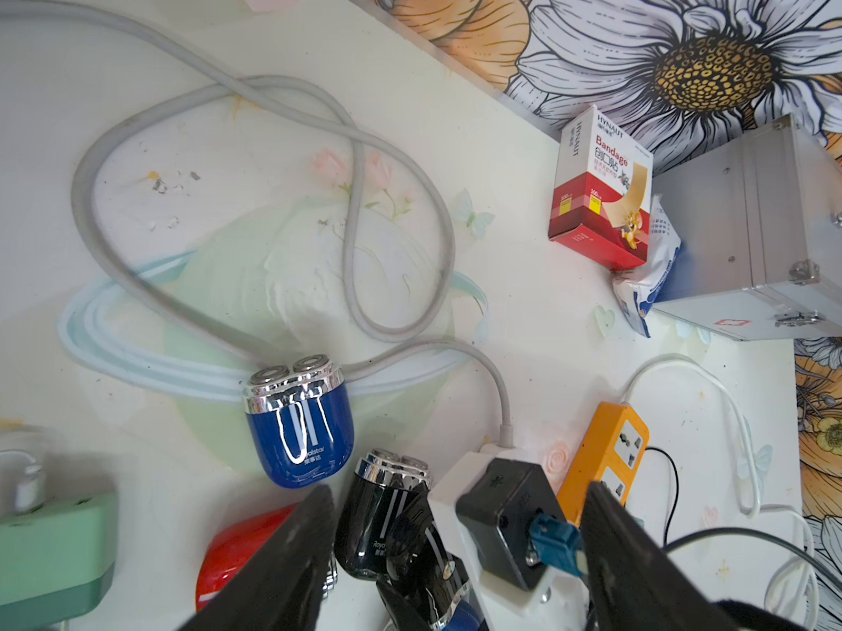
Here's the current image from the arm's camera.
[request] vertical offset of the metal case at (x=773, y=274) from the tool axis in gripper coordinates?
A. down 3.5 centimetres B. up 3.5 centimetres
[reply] A.
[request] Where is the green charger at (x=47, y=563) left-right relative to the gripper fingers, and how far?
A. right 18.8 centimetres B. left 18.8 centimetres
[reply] B.
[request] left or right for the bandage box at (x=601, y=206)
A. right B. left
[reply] A.
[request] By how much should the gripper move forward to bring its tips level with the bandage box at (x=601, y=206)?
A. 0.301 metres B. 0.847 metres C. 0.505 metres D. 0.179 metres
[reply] A.
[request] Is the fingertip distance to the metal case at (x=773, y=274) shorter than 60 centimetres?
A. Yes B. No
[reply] A.
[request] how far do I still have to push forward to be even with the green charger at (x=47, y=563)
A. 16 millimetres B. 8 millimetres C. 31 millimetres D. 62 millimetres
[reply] C.
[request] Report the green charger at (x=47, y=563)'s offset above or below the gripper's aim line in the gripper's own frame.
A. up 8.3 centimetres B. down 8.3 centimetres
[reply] B.
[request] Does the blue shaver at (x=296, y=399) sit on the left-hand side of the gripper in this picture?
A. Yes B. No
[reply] A.
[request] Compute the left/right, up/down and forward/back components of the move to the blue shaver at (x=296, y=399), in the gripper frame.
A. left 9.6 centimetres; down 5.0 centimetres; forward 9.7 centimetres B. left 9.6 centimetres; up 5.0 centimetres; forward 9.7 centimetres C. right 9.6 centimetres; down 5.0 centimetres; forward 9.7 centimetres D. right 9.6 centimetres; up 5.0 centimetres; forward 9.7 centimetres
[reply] A.
